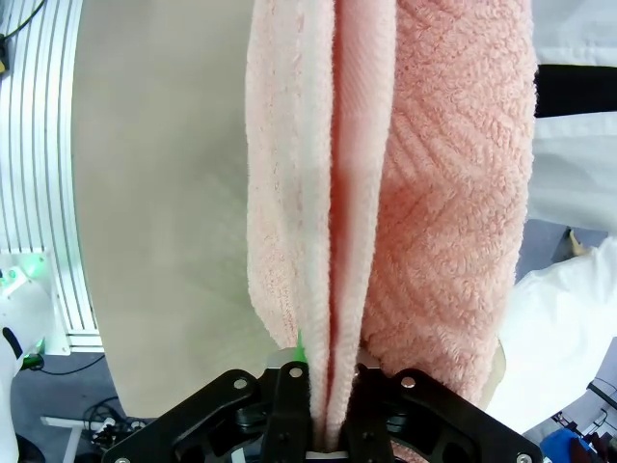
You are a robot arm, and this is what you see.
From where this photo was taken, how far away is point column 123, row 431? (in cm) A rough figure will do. It's 155 cm away.
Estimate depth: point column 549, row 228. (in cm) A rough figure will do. The camera is 201 cm from point column 549, row 228.
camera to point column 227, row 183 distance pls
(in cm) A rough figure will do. Depth: 49 cm.
